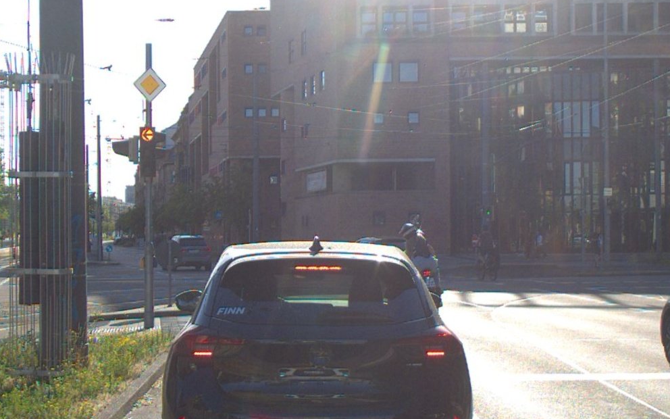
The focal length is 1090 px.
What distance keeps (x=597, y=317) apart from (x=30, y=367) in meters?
12.9

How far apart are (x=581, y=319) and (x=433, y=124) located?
55438mm

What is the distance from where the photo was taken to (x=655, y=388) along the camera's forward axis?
11.2 m

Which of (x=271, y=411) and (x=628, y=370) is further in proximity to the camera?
(x=628, y=370)

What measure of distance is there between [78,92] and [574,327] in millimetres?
10405

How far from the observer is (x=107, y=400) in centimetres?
940

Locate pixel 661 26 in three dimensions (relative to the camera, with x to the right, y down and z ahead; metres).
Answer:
(23.76, -12.72, 79.62)

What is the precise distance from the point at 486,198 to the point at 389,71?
16780 mm

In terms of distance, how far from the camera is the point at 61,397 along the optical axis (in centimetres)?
928

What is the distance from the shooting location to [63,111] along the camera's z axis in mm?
10863

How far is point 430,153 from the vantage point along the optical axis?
246 ft

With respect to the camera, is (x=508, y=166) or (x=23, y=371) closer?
(x=23, y=371)

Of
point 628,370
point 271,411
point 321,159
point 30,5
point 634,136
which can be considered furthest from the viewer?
point 321,159

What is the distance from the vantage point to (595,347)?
49.5ft

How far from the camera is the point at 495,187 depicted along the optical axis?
66641 mm

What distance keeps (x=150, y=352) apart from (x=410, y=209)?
62496mm

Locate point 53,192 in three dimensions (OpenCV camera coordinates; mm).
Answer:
(-2713, -151, 10531)

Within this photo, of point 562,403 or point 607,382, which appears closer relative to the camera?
point 562,403

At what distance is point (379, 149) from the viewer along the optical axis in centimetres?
7508

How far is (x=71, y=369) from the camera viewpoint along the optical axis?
9996mm

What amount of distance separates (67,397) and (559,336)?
30.7 ft

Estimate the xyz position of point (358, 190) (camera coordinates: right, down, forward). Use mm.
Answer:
(1648, -1216, 75037)

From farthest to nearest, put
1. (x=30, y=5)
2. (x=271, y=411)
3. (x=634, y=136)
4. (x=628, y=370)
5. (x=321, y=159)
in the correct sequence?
(x=321, y=159) > (x=634, y=136) > (x=628, y=370) > (x=30, y=5) > (x=271, y=411)
